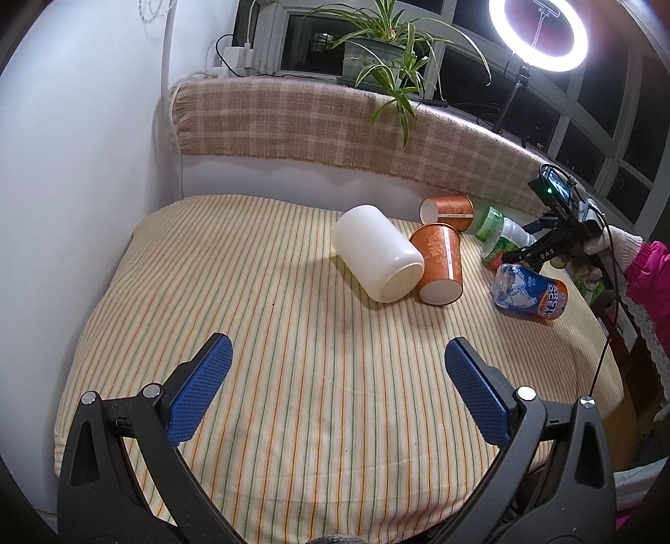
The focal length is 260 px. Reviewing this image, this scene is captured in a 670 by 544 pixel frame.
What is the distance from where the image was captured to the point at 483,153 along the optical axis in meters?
0.38

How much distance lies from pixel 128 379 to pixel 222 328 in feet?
0.35

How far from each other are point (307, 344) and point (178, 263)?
0.18 m

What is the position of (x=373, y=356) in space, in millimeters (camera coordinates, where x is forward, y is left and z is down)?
(232, -35, 87)

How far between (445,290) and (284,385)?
0.20m

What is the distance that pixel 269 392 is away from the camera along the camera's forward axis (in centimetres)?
18.8

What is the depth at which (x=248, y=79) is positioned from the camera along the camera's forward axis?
312mm

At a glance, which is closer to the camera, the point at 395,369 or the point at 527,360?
the point at 395,369

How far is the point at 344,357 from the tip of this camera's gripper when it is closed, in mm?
110

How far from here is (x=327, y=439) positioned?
168 millimetres

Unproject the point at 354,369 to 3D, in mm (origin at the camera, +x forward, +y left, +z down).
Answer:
(220, -16, 95)

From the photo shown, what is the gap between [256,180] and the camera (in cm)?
42.7

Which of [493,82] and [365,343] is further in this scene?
[493,82]

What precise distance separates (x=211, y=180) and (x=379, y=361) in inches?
16.20

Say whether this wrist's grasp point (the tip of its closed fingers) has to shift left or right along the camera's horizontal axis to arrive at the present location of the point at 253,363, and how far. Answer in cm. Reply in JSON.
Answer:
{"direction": "left", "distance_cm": 7.1}

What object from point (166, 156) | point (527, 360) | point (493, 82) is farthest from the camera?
point (493, 82)

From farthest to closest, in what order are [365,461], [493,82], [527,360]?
[493,82], [527,360], [365,461]

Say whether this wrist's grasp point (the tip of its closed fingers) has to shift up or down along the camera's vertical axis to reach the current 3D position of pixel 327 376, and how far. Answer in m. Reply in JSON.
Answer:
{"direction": "down", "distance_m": 0.062}

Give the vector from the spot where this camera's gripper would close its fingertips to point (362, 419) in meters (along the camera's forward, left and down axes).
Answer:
(0.054, -0.022, 0.092)

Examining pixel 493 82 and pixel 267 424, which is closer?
pixel 267 424

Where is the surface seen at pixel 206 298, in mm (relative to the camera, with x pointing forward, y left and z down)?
(242, 134, 35)

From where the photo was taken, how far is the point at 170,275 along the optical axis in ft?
0.82

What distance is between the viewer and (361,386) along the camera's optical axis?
20.7 cm

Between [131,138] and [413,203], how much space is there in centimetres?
49.9

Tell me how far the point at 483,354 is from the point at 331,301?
0.618 feet

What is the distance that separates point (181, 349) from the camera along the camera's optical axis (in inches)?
7.62

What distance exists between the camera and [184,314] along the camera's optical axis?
0.22 meters
